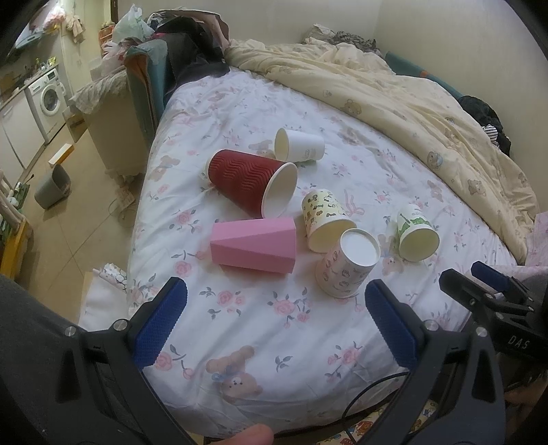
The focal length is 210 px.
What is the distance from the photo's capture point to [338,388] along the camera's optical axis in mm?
173

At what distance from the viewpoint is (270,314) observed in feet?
0.726

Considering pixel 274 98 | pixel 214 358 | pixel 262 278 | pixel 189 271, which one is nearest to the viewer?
pixel 214 358

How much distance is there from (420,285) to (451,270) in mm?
171

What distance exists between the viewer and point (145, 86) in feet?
1.209

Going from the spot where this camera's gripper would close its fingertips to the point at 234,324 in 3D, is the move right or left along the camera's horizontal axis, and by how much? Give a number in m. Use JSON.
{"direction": "left", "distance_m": 0.044}

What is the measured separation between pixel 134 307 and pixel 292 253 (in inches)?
7.53

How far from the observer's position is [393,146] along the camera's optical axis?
0.483 metres

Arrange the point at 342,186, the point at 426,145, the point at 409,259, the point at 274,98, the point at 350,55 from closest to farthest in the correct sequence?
the point at 409,259, the point at 342,186, the point at 426,145, the point at 274,98, the point at 350,55

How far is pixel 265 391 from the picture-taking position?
16.2 centimetres

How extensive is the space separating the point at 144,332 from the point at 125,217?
99.4 cm

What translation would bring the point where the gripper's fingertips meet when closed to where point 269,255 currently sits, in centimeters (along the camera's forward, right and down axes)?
(9.3, -0.6, 0.3)

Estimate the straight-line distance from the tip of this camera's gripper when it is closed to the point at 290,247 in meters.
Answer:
0.095

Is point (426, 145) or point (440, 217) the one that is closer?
point (440, 217)

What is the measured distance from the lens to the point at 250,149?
1.328ft

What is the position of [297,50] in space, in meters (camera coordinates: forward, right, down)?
(0.962, 0.134, -1.021)

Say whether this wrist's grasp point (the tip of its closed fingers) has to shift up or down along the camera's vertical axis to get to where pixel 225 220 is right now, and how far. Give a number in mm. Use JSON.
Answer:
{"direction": "up", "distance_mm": 34}

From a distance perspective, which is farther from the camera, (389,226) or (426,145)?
(426,145)

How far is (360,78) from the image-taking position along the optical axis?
27.43 inches

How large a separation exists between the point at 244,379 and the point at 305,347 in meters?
0.075

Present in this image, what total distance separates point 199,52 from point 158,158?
86.4 centimetres

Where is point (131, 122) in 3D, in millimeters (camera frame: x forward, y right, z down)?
(551, -502, -342)

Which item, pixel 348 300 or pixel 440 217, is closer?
pixel 348 300

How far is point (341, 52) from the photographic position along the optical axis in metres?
0.921

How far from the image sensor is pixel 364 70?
849 mm

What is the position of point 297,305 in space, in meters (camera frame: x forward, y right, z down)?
(0.235, 0.026, 0.101)

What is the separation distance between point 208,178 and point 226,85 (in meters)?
0.456
